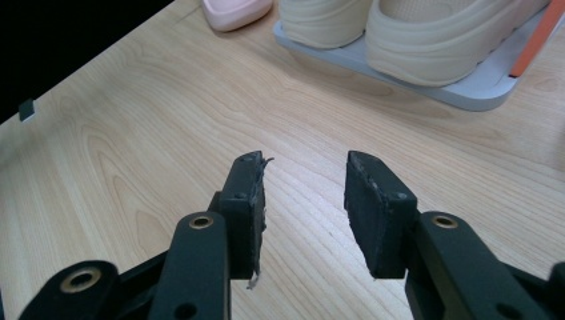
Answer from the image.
* **nearer item, the spot at (x=181, y=198) vs the beige slippers at (x=401, y=32):** the beige slippers at (x=401, y=32)
* **the spot at (x=439, y=28) camera range:** 0.186 m
* **nearer to lens (the spot at (x=64, y=168) / the spot at (x=491, y=175)):** the spot at (x=491, y=175)
